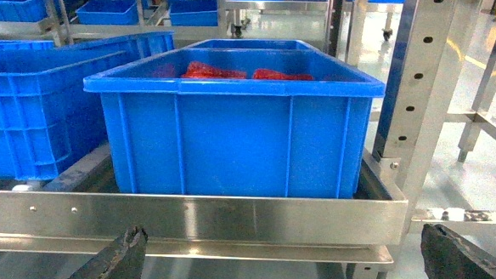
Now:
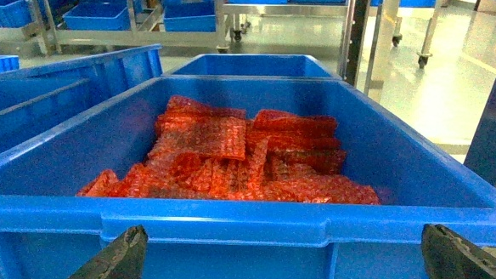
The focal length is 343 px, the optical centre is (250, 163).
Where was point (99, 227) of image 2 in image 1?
[176, 89]
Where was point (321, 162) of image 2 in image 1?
hidden
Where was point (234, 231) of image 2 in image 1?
[241, 88]
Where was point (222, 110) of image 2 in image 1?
[229, 71]
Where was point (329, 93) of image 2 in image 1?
[308, 60]
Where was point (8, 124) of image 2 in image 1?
[85, 70]
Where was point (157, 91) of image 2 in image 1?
[180, 57]
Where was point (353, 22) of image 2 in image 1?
[333, 10]
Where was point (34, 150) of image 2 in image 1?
[123, 70]
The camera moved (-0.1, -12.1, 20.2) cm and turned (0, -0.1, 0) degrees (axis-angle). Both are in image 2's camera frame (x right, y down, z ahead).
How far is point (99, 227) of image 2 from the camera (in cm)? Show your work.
Same point in image 1: (176, 89)
Lens distortion: small
Corrected for the turn = (176, 89) rotated by (0, 0.1, 0) degrees = (177, 89)
Parallax in y = 89 − 227 = -138 px
Pixels from centre = 89 − 163 = -74 px
Depth = (focal length × move down − pixels from centre × move ahead) / parallax = (343 × (-12.1) − (-74) × 20.2) / (-138) = (-4150.3 − (-1494.8)) / (-138) = -2655.5 / (-138) = 19.2 cm
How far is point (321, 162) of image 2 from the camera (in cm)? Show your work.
Same point in image 1: hidden, so can't triangulate
Estimated depth ≈ 53.7 cm
